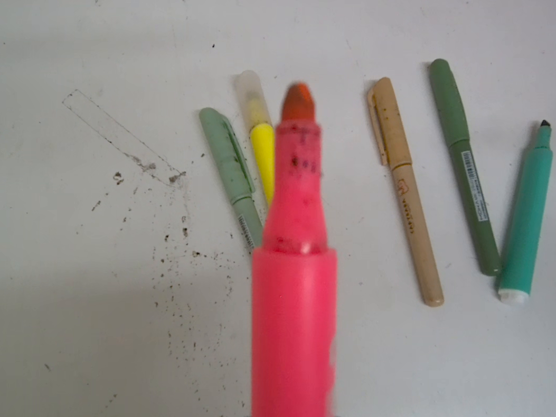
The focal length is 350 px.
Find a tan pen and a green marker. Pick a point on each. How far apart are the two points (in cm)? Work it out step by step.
Tan pen: pixel (383, 109), depth ≈ 22.2 cm
Green marker: pixel (443, 82), depth ≈ 23.1 cm
Gap across the image ≈ 4.6 cm
Depth gap = 23.1 - 22.2 = 0.9 cm
Straight-line distance = sqrt(gap across the image^2 + depth gap^2) = sqrt(4.6^2 + 0.9^2) = 4.7 cm
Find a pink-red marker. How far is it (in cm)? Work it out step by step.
Location: (295, 258)
Edge pixels: (251, 319), (335, 320)
Size in the image = sqrt((335 - 251)^2 + (320 - 319)^2) = 84 px
True size ≈ 1.5 cm
Depth = focal length * true size / size in the image = 350 * 1.5 / 84 = 6.2 cm
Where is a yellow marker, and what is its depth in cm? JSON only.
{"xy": [249, 86], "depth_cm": 21.7}
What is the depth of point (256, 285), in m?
0.063
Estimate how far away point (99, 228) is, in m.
0.194
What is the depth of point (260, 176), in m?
0.213
